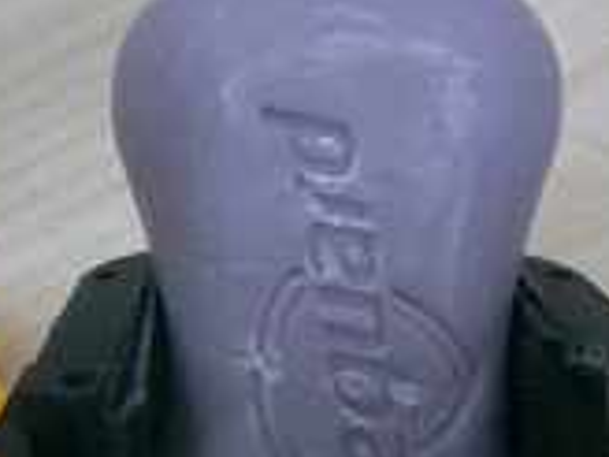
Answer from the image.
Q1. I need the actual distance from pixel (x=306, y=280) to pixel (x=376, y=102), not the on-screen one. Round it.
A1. 2 cm.

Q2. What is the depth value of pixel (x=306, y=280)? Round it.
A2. 8 cm.

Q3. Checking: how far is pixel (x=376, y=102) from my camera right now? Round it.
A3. 8 cm.

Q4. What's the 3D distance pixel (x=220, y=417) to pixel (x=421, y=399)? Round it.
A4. 2 cm.

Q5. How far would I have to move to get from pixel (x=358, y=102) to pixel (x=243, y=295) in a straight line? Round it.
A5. 2 cm.

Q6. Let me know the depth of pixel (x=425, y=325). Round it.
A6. 8 cm.

